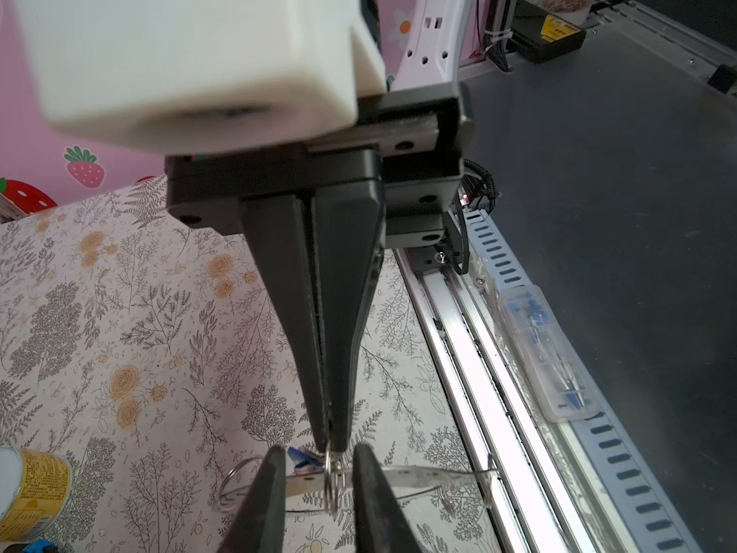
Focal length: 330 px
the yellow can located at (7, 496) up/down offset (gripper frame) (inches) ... 8.7 down
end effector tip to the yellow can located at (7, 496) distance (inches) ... 15.1
